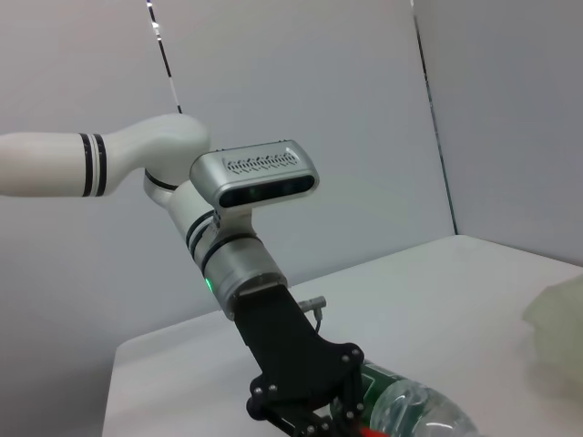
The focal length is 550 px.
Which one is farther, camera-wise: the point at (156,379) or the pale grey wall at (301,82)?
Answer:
The pale grey wall at (301,82).
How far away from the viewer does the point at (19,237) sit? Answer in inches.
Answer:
31.1 inches.
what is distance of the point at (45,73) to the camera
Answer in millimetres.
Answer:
772 millimetres.
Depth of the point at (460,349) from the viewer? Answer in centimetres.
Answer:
56.4 centimetres.
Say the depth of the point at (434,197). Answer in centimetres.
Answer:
94.3 centimetres.
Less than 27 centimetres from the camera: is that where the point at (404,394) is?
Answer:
No.
